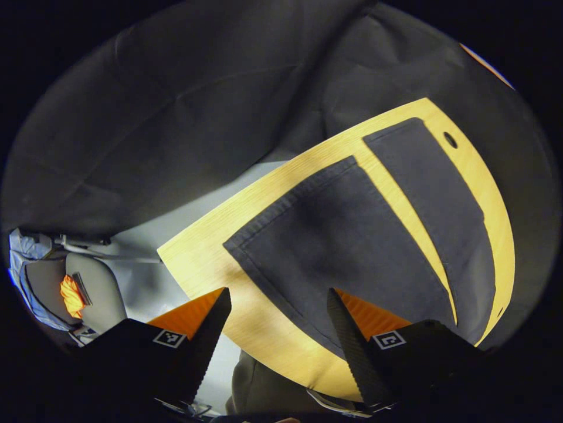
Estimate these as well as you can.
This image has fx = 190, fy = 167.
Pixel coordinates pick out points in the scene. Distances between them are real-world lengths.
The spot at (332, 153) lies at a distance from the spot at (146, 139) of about 48.4 centimeters.
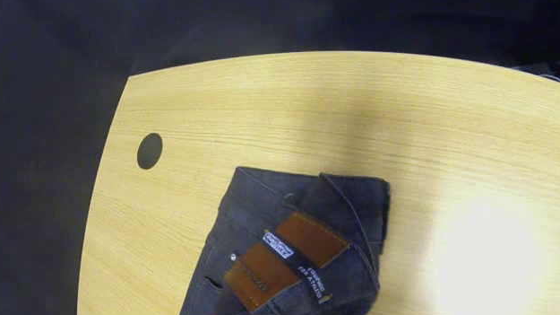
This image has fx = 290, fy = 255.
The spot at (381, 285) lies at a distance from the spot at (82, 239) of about 50.4 centimeters.
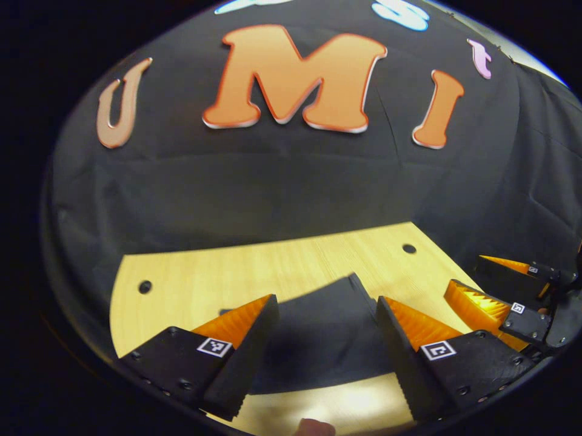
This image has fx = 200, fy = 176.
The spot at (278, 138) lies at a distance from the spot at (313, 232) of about 33.9 centimeters.
